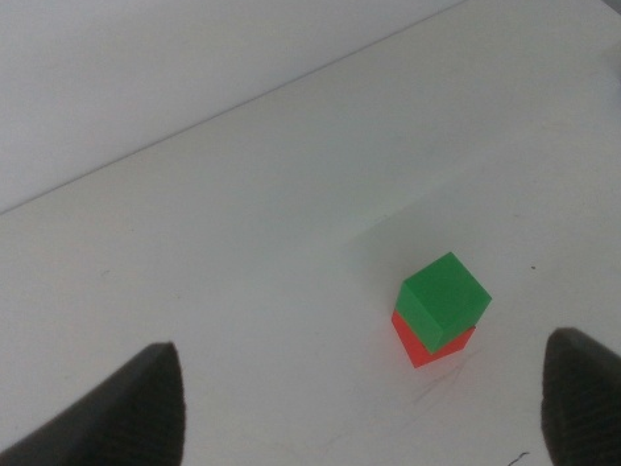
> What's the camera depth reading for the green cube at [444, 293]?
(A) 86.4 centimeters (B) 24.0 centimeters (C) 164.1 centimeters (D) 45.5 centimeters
(D)
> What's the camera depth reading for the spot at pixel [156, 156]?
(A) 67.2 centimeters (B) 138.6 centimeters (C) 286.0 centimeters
(A)
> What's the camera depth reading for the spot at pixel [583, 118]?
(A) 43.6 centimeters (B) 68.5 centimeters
(B)
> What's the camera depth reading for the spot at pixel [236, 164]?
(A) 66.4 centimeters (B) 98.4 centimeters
(A)
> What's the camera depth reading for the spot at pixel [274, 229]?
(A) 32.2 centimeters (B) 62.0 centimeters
(B)
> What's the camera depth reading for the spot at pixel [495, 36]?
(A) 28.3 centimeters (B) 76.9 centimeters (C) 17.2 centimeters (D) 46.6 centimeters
(B)
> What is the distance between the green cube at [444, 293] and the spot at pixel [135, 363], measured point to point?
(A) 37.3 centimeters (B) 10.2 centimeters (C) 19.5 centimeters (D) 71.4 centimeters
(A)
